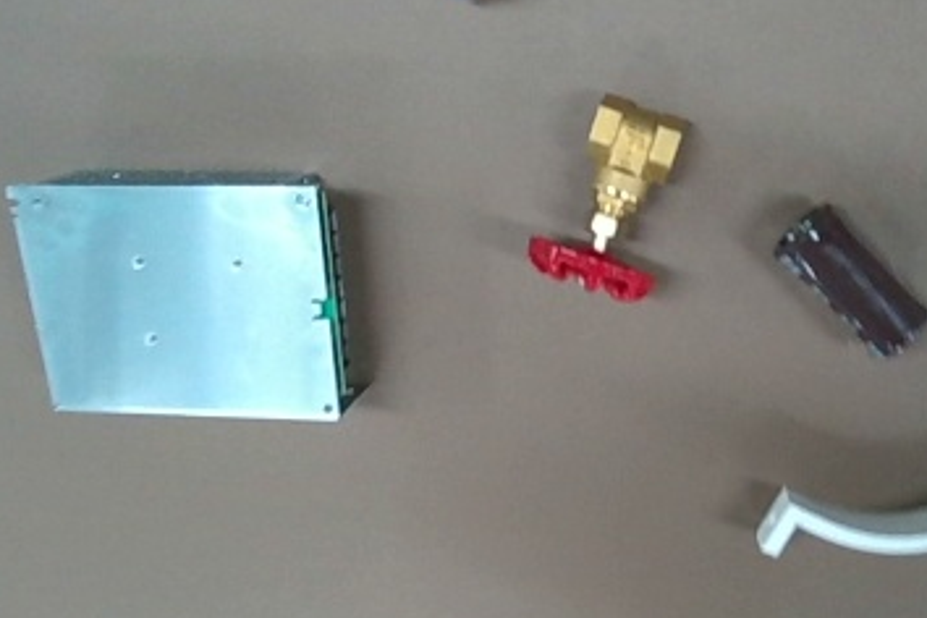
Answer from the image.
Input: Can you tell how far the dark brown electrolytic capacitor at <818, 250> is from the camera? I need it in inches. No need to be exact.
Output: 16 in.
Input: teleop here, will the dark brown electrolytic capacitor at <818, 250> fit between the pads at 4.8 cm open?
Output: Yep.
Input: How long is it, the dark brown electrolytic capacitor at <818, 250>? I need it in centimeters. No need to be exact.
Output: 7 cm.
